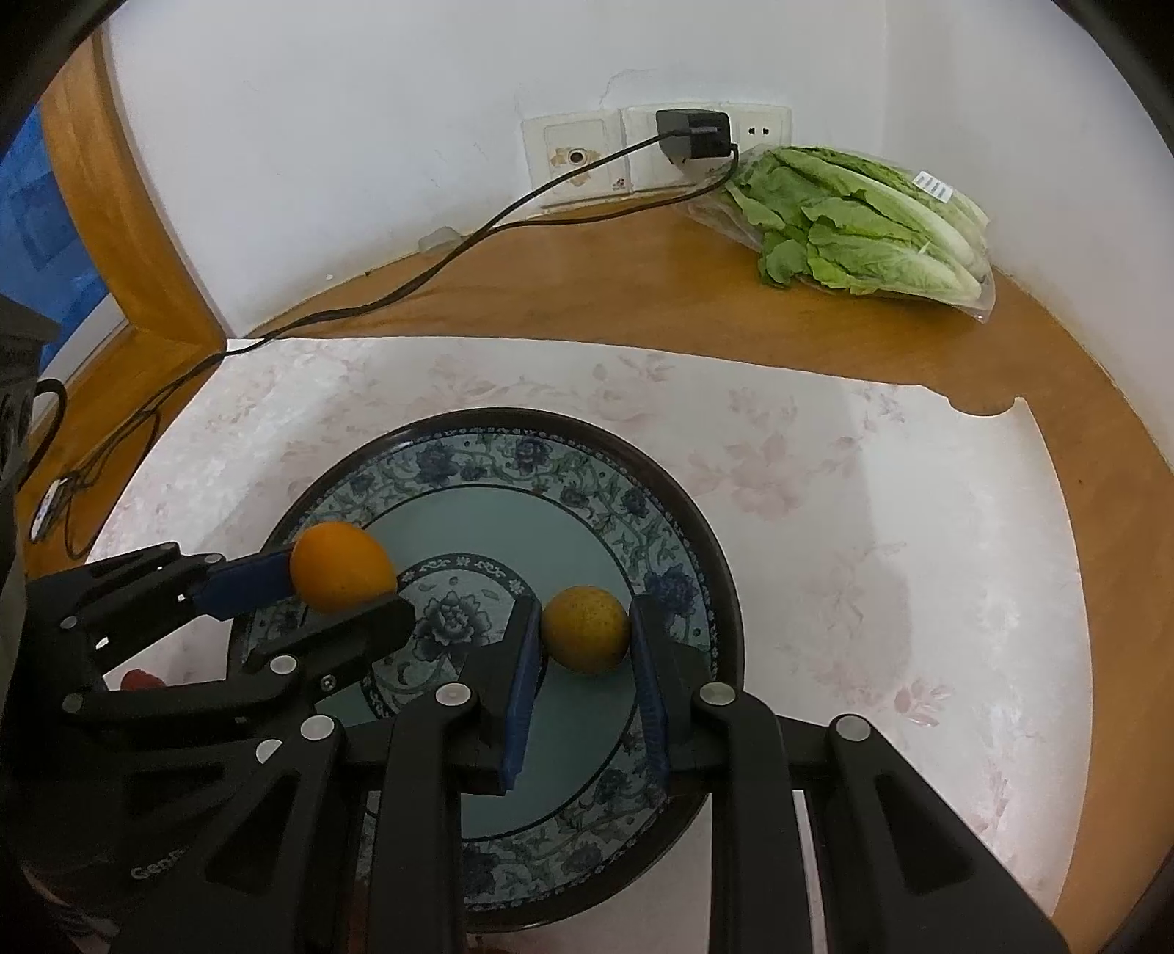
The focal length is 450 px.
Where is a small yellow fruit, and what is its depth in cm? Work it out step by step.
Location: (585, 621)
Edges: (585, 585), (585, 674)
Size in the image = 674 - 585 = 89 px
True size ≈ 2.4 cm
Depth = focal length · true size / size in the image = 450 · 2.4 / 89 = 12.1 cm
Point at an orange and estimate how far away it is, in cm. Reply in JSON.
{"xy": [340, 568], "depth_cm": 12.3}
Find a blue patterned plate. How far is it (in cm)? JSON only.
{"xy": [495, 505], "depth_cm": 16.1}
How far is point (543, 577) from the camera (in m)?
0.143
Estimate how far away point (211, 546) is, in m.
0.176
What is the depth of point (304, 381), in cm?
25.0
